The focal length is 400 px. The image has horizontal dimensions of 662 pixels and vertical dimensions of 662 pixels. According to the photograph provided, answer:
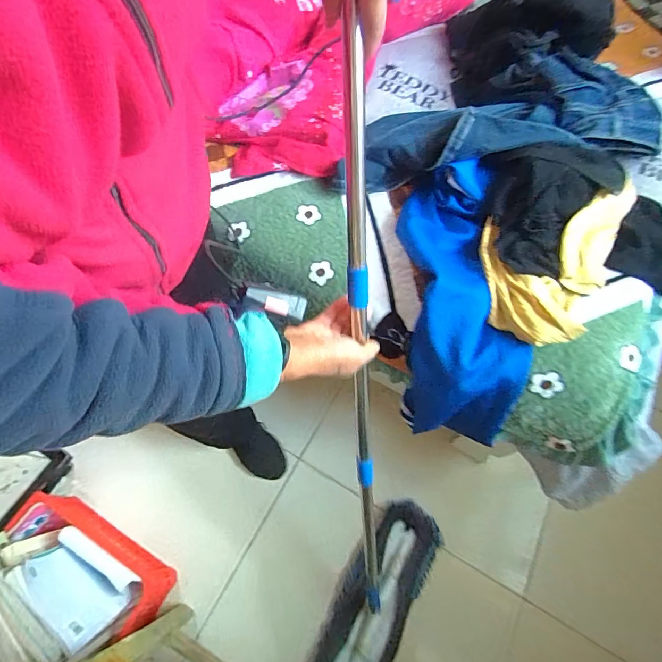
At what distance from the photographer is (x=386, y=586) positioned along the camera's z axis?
0.92 meters

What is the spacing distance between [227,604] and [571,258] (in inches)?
39.80

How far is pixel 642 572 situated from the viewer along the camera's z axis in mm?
1124

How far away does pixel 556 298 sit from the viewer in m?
0.60

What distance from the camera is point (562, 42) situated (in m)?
0.79

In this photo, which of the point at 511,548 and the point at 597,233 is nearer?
the point at 597,233

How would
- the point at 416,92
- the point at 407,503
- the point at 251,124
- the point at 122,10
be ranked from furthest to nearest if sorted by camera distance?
1. the point at 407,503
2. the point at 416,92
3. the point at 251,124
4. the point at 122,10

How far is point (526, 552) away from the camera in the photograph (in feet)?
3.21

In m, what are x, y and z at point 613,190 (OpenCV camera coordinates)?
(0.472, -0.236, 0.641)

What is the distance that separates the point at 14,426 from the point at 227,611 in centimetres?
92.5

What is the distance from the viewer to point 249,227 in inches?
28.82

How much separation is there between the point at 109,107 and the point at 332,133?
24.48 inches

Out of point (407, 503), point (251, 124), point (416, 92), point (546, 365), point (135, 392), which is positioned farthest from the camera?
point (407, 503)

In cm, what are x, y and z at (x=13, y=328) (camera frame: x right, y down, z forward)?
(-14.2, -0.2, 18.2)

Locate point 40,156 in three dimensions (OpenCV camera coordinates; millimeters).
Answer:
(-117, -71, 157)

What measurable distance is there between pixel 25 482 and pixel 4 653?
1.113 feet

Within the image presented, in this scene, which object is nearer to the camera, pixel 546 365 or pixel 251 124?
pixel 546 365

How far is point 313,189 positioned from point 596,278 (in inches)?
20.24

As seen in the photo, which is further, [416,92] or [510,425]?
[416,92]

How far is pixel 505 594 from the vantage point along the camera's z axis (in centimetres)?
94.9

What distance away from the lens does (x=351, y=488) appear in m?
1.04

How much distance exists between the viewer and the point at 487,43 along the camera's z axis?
2.839 feet

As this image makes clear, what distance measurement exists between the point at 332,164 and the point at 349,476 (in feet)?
2.46
